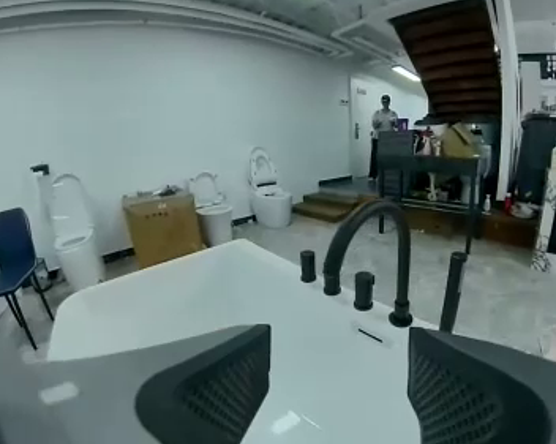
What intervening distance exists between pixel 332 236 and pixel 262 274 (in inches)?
75.13

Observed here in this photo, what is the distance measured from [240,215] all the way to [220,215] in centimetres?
81.1

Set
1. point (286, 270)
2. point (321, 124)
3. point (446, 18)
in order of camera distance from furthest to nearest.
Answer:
1. point (321, 124)
2. point (446, 18)
3. point (286, 270)

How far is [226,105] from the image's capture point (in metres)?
2.923

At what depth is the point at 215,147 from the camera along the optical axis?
2970mm

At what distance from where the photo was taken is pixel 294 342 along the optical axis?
59.9 cm

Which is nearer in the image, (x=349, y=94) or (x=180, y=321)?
(x=180, y=321)

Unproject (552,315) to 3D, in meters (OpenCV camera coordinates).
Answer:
(1.567, 0.594, 0.779)

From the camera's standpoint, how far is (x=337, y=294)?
0.604 m

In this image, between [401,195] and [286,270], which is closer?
[286,270]

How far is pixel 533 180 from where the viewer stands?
4.816 feet

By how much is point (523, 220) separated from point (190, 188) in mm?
3466

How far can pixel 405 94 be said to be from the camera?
5.199m

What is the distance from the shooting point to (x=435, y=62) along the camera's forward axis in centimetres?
263.7

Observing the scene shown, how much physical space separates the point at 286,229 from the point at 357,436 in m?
2.642

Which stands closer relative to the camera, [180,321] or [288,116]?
[180,321]

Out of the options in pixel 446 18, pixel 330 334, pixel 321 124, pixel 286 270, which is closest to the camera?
pixel 330 334

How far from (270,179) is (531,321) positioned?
3.138 meters

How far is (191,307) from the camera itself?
828mm

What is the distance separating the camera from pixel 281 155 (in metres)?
3.550

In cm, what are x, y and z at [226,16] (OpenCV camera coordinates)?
(-71.2, -230.5, 228.4)

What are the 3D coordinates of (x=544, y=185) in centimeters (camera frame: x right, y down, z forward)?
(247.7, -34.7, 137.0)

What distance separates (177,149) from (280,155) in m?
1.448
